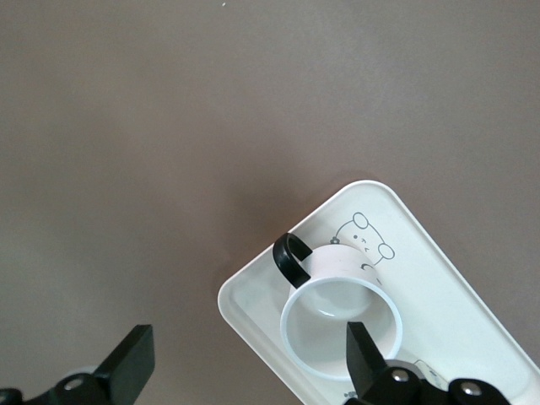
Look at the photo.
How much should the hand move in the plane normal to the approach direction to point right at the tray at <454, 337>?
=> Right: 0.198 m, then down: 0.089 m.
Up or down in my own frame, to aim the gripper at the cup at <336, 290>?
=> Down.
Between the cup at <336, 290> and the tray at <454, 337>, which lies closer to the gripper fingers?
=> The cup.
